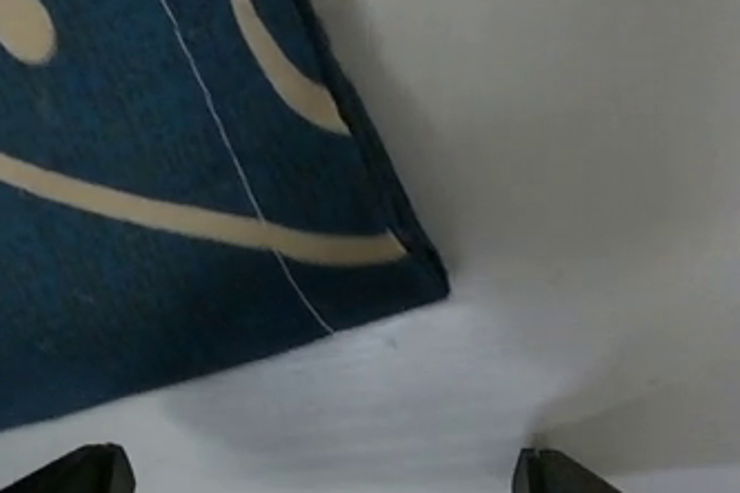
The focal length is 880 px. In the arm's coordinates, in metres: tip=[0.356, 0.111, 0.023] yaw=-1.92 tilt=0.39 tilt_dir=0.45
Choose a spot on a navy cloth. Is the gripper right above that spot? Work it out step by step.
Navy cloth: at (1, 145)
Going straight down, the gripper lands at: (331, 441)
Error right in the picture: about -0.052 m
Error up in the picture: about 0.051 m
Picture right, in the arm's axes = (cos(yaw), sin(yaw)) = (cos(-1.92), sin(-1.92)) = (-0.342, -0.940)
Picture up, in the arm's axes = (-sin(yaw), cos(yaw)) = (0.940, -0.342)
Move = error right * picture right + error up * picture up = -0.052 * (-0.342, -0.940) + 0.051 * (0.940, -0.342) = (0.066, 0.031) m
Goal = tip + move = (0.356, 0.111) + (0.066, 0.031) = (0.422, 0.142) m
Distance to move = sqrt(0.066^2 + 0.031^2) = 0.073 m
Lined up (within 0.02 m)? 0.073 >= 0.02, so no
